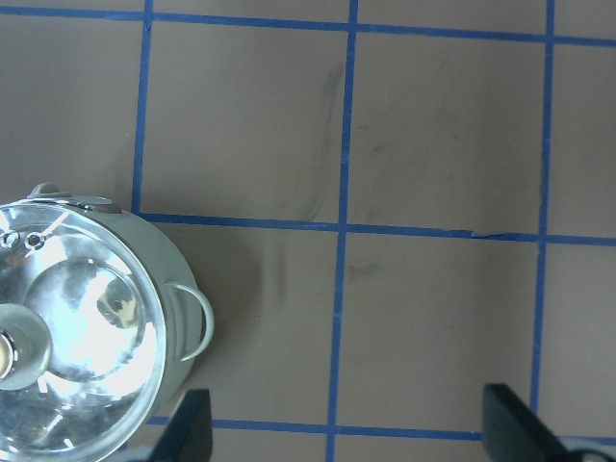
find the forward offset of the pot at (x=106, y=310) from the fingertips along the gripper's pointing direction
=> 29.9 cm
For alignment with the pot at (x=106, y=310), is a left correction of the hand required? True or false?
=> True
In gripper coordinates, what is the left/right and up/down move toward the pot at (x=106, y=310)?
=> 22.5 cm to the left, 5.2 cm down
